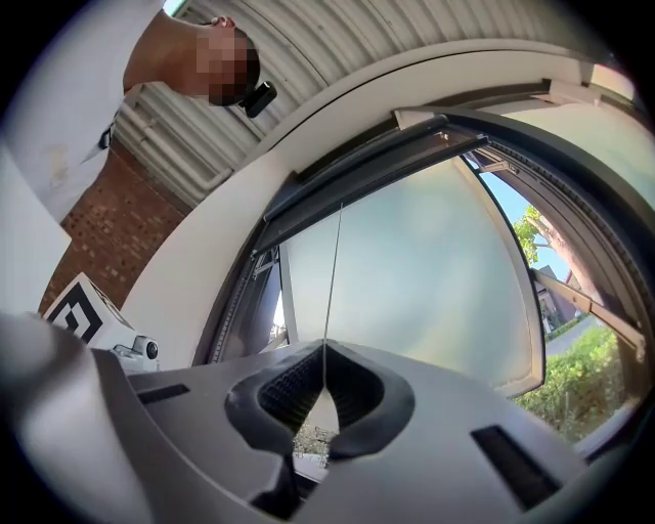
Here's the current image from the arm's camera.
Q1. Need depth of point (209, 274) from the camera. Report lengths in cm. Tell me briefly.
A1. It's 45.5 cm away.

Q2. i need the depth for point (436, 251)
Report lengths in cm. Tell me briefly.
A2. About 39.1 cm.

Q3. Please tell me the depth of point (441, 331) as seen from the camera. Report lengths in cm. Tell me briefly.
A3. About 34.0 cm.

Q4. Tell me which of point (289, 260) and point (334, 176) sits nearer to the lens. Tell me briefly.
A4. Point (334, 176) is nearer the lens.

